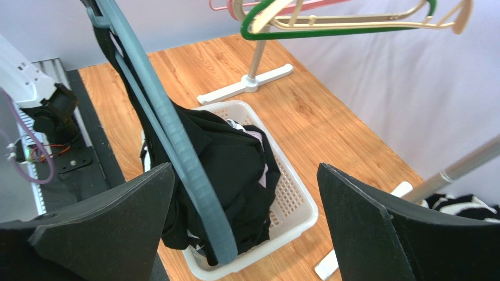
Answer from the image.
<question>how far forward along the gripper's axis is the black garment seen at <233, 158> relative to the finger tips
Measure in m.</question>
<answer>About 0.133 m.</answer>
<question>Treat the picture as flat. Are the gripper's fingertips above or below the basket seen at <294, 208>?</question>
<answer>Above.</answer>
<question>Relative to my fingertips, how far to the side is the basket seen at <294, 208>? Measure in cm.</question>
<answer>Right: 10.2 cm.</answer>
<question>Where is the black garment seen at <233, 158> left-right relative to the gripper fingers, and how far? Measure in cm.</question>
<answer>Left: 1.9 cm.</answer>
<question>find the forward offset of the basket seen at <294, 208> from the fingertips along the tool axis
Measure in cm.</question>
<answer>About 14.9 cm.</answer>
